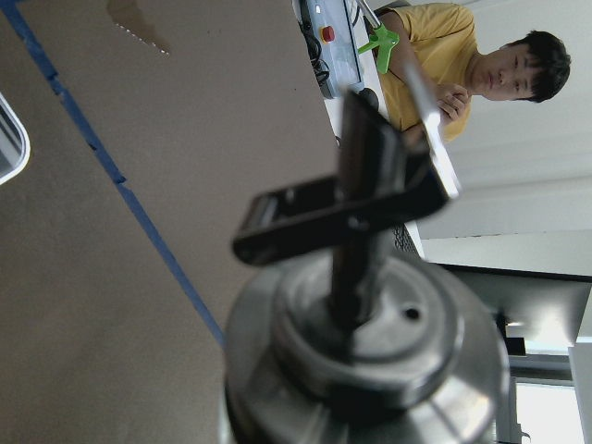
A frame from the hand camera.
Between pixel (450, 391) and pixel (172, 30), the more distant from the lens is pixel (172, 30).
The camera sees pixel (182, 285) at a depth of 0.358 m.
Of pixel (55, 129) and pixel (264, 67), the more distant from the viewpoint is pixel (264, 67).
The camera sees pixel (11, 377) at a depth of 0.235 m.
The actual distance between pixel (172, 30) and pixel (11, 377) is close to 0.292 m.
The vector from pixel (450, 391) to pixel (182, 285) has a length of 0.272 m.
